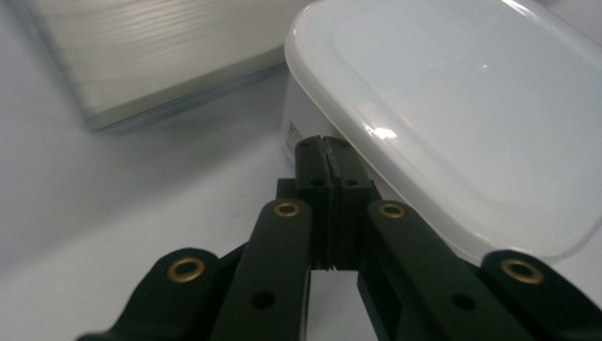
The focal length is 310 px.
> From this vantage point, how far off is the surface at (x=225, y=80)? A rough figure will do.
0.16 meters
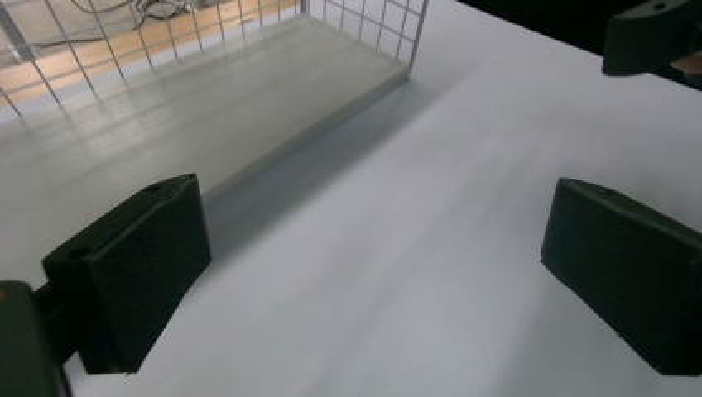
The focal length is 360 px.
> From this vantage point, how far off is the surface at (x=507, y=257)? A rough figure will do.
0.24 meters
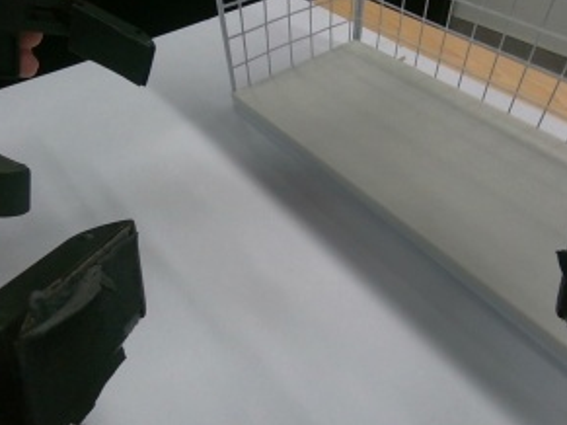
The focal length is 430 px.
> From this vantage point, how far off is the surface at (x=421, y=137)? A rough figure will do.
0.32 meters
